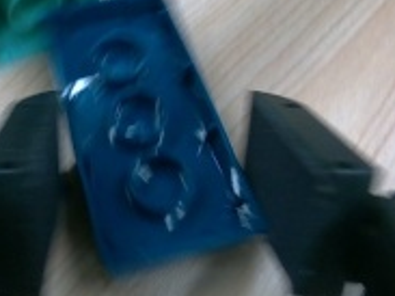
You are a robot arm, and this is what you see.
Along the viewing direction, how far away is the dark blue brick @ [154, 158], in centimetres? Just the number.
9.6
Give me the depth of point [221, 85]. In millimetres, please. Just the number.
122
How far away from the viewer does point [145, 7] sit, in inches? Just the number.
4.1
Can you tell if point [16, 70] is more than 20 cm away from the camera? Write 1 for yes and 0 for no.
0
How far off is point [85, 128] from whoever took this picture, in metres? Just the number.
0.095
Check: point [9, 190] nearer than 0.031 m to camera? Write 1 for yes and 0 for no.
0
